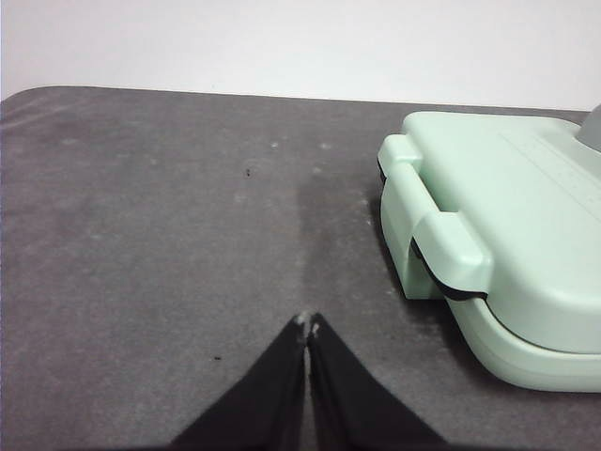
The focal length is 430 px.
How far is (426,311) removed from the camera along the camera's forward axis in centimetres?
29.7

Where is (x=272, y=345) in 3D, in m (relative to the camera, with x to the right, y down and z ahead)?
(-0.008, 0.028, 0.099)

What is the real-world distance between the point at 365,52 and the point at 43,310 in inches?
22.58

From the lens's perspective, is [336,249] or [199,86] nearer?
[336,249]

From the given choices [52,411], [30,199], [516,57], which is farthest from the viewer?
[516,57]

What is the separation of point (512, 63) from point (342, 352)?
742 mm

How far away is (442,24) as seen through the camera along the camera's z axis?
0.656 meters

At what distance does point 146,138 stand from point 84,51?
237 mm

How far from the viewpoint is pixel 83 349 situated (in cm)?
25.3

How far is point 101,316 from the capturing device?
10.83 inches

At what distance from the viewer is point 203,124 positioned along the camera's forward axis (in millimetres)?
566

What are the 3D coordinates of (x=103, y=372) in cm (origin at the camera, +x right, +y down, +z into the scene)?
(-11.4, 8.2, 24.0)

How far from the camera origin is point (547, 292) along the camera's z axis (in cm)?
19.2

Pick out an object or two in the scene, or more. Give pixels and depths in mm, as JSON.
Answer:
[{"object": "grill plate", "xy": [507, 240], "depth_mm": 222}]

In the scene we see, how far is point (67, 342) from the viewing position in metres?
0.256

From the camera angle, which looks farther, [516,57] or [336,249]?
[516,57]

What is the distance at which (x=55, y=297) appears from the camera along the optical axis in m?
0.286

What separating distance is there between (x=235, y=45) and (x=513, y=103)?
472 millimetres
